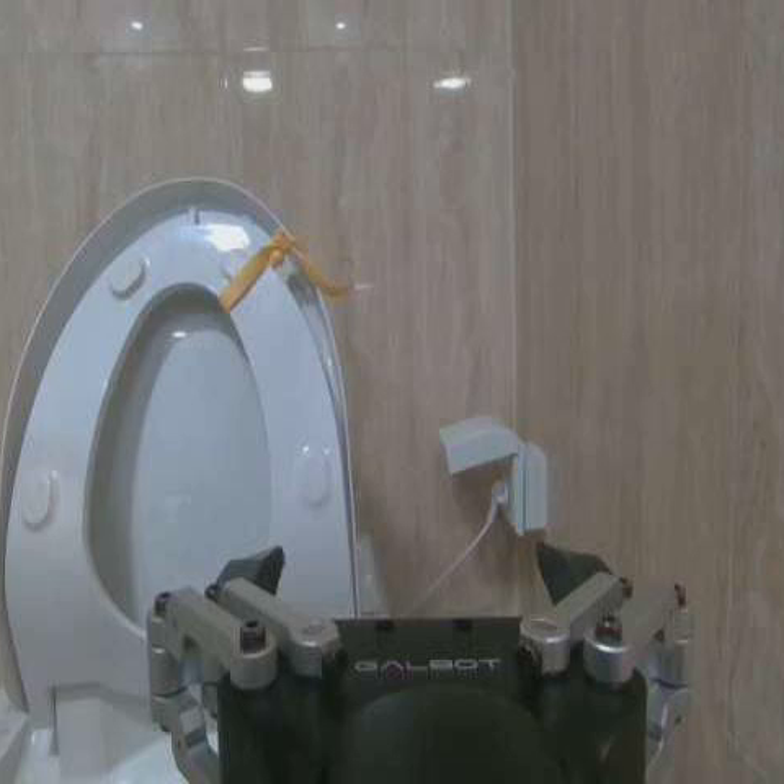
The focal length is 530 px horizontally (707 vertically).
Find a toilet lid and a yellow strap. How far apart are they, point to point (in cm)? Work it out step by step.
Toilet lid: pixel (175, 436), depth ≈ 62.5 cm
Yellow strap: pixel (283, 245), depth ≈ 60.6 cm
Difference across the image ≈ 21.0 cm
Depth difference = 62.5 − 60.6 = 1.9 cm
Total distance = √(difference across the image² + depth difference²) = √(21.0² + 1.9²) = 21.1 cm
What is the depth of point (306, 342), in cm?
60.8
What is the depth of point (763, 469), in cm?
37.9
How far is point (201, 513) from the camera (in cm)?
62.6
